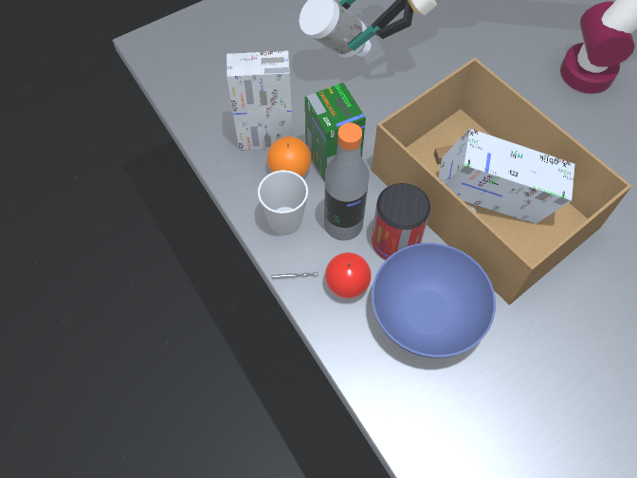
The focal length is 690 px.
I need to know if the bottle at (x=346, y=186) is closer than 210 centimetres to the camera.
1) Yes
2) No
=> 1
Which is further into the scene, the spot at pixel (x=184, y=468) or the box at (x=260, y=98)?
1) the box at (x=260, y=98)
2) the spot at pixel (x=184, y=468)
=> 2
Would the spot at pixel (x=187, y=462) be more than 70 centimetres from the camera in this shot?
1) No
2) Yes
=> 2
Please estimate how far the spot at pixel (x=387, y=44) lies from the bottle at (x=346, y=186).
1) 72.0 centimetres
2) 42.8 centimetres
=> 2
